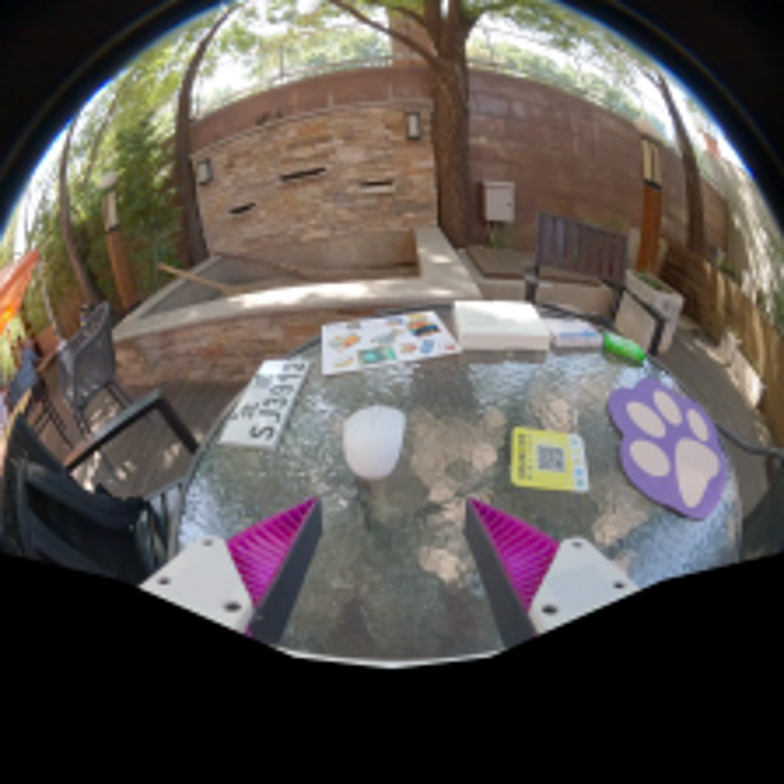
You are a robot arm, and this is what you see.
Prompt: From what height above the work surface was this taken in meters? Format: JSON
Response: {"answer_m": 0.257}

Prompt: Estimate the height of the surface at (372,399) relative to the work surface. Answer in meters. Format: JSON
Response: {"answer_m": 0.000}

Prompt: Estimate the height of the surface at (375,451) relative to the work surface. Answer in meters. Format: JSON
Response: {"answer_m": 0.028}

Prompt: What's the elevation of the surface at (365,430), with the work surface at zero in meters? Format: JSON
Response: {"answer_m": 0.032}

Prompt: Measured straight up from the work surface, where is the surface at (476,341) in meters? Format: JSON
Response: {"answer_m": 0.016}

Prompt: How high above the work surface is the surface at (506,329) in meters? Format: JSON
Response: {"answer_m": 0.030}

